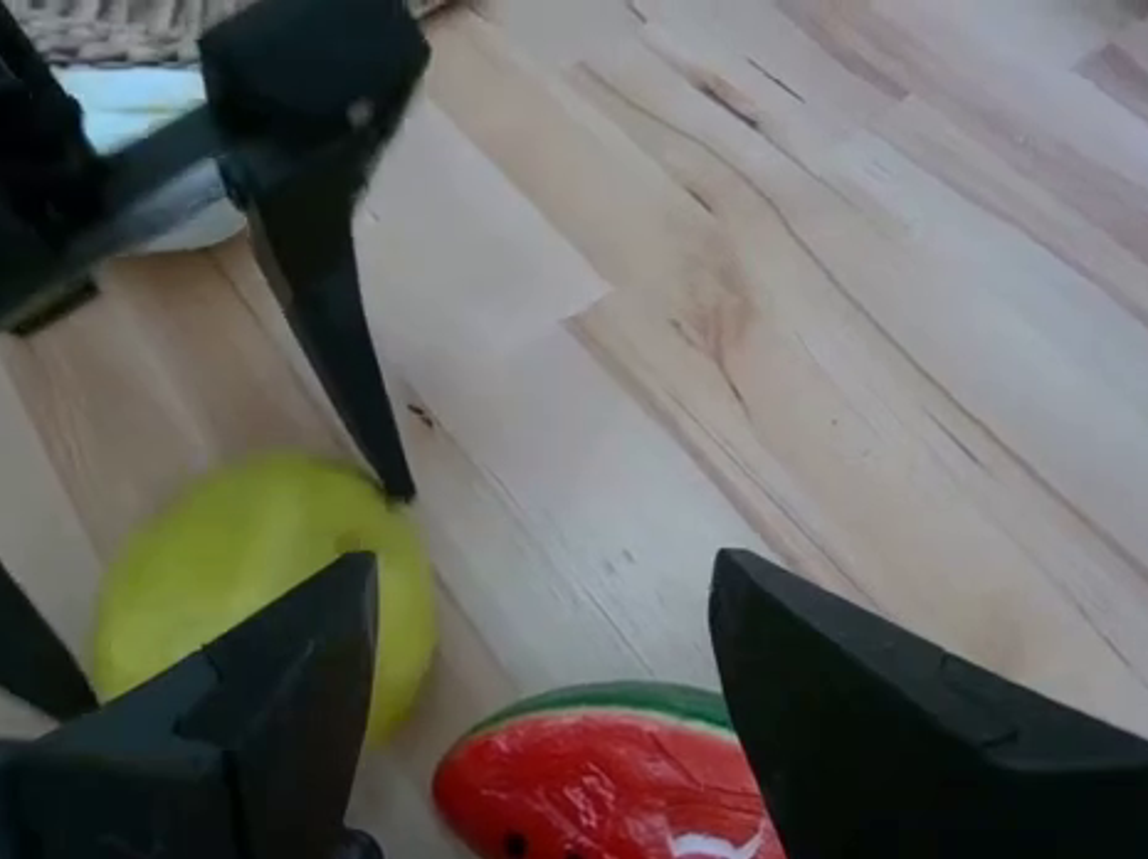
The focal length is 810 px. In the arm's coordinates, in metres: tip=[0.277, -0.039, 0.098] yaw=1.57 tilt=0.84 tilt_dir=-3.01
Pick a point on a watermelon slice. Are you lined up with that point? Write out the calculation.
Watermelon slice: at (613, 791)
Going straight down, the gripper lands at: (576, 687)
Gap right in the picture ≈ 0.007 m
Gap up in the picture ≈ -0.022 m
Picture right, in the arm's axes = (cos(yaw), sin(yaw)) = (cos(1.57), sin(1.57)) = (0.001, 1.000)
Picture up, in the arm's axes = (-sin(yaw), cos(yaw)) = (-1.000, 0.001)
Move = gap right * picture right + gap up * picture up = 0.007 * (0.001, 1.000) + (-0.022) * (-1.000, 0.001) = (0.022, 0.007) m
Target = tip + move = (0.277, -0.039) + (0.022, 0.007) = (0.299, -0.032) m
Length of the move = sqrt(0.022^2 + 0.007^2) = 0.023 m
Lined up (within 0.02 m)? 0.023 >= 0.02, so no
